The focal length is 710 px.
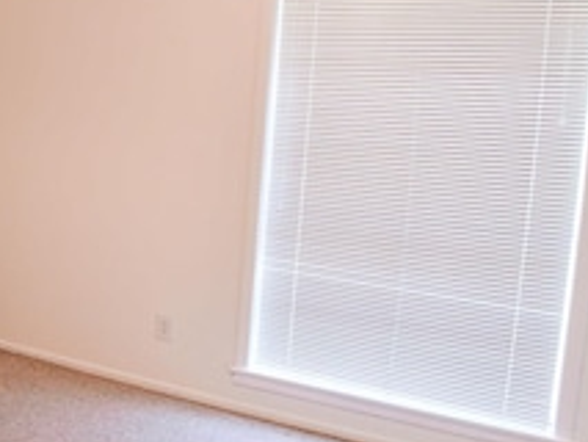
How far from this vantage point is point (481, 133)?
2813 mm

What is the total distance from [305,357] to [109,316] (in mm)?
1011

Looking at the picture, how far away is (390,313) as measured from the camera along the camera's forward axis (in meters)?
3.06

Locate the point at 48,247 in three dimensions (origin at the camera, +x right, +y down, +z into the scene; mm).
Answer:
(-1299, 139, 3573)

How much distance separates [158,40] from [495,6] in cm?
144

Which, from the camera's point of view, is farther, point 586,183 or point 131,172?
point 131,172

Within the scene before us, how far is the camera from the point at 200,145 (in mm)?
3181

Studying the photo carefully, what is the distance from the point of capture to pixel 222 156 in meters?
3.15

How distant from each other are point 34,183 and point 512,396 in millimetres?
2419

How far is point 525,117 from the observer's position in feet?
9.06

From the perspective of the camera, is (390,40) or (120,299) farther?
(120,299)

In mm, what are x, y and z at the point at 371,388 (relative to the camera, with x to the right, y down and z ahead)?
(298, 698, 3143)

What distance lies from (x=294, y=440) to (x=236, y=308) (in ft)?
1.99

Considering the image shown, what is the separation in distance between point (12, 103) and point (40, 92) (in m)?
0.20

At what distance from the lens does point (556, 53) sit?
2704 mm

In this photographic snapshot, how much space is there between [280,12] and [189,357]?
164cm

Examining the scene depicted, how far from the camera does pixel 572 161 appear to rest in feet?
9.02

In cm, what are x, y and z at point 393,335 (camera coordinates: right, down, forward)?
(38, 47, 307)

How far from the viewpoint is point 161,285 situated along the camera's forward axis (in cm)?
337

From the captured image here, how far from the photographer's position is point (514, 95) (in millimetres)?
2764

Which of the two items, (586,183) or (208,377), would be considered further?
(208,377)
